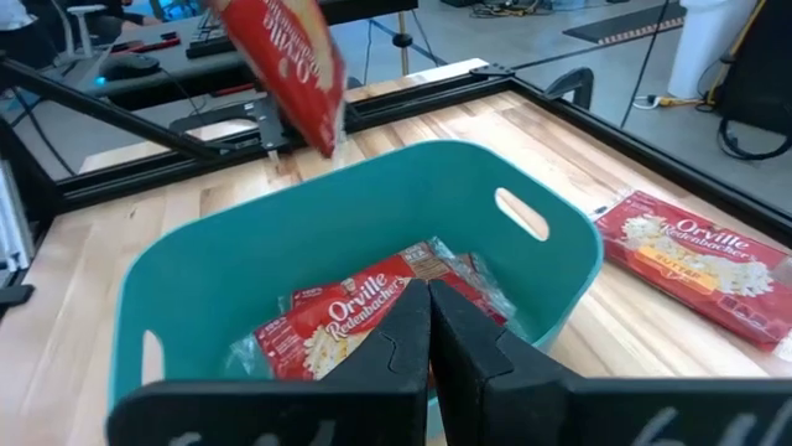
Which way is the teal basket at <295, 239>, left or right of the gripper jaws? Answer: I'd say left.
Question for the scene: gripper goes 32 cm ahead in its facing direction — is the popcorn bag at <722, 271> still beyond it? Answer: No.
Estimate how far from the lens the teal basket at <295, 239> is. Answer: About 32.2 cm from the camera.
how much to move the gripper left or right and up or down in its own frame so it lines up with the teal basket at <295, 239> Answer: Move 9.0 cm left and 6.8 cm down.
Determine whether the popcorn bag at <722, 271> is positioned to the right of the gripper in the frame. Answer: Yes.
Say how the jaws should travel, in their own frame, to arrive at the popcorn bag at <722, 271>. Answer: You'd move 26.3 cm right, 9.6 cm down and 20.0 cm forward.
